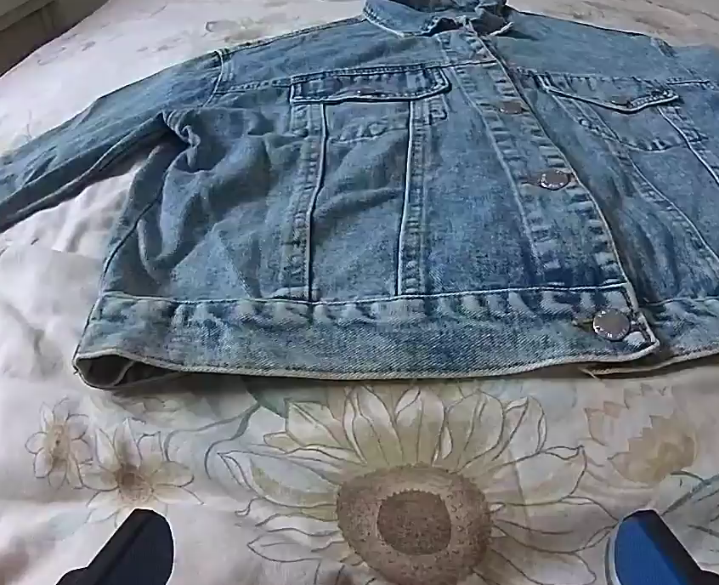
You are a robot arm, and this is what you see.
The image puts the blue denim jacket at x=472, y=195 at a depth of 28.8 cm.
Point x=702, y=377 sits 19.2 cm from the camera.
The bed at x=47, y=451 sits 20.0 cm from the camera.
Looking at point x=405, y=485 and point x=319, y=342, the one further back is point x=319, y=342.
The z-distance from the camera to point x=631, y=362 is 20.1 cm.
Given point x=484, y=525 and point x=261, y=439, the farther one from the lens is point x=261, y=439.
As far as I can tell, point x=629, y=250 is 24.6 cm from the camera.
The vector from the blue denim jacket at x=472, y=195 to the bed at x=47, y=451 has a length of 25.6 cm.
